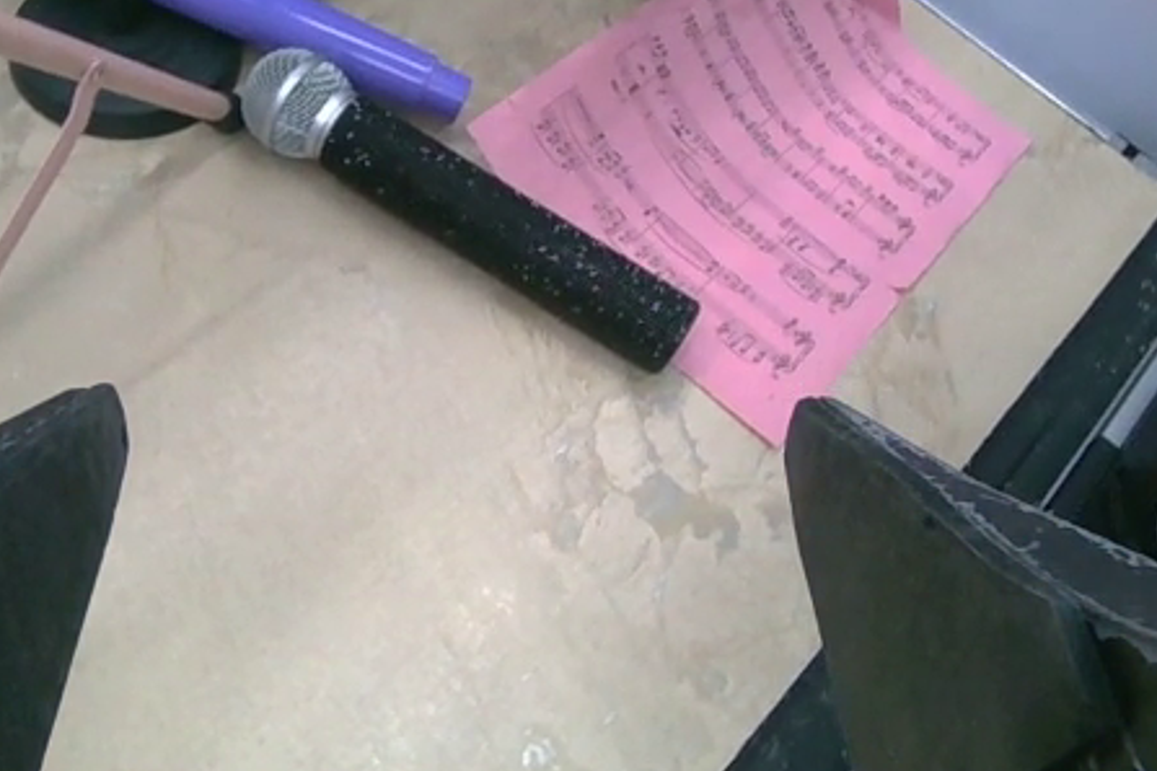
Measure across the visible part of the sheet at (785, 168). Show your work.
Real size ≈ 20.0 cm
Endpoints: (636, 11), (902, 291)
Size in pixels = √((902 - 636)² + (291 - 11)²) = 386 px
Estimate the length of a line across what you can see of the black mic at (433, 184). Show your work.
Real size ≈ 22.8 cm
Endpoints: (249, 76), (684, 332)
Size in pixels = √((684 - 249)² + (332 - 76)²) = 505 px
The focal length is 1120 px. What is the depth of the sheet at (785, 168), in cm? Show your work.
Depth = focal length · real size / size in pixels = 1120 · 20.0 / 386 = 58.0 cm
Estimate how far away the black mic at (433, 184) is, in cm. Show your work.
Depth = focal length · real size / size in pixels = 1120 · 22.8 / 505 = 50.6 cm
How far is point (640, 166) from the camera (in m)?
0.573
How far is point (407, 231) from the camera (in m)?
0.530
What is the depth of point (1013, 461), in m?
0.527
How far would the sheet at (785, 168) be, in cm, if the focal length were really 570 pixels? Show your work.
Depth = focal length · real size / size in pixels = 570 · 20.0 / 386 = 29.5 cm
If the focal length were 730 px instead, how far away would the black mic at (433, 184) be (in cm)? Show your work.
Depth = focal length · real size / size in pixels = 730 · 22.8 / 505 = 33.0 cm
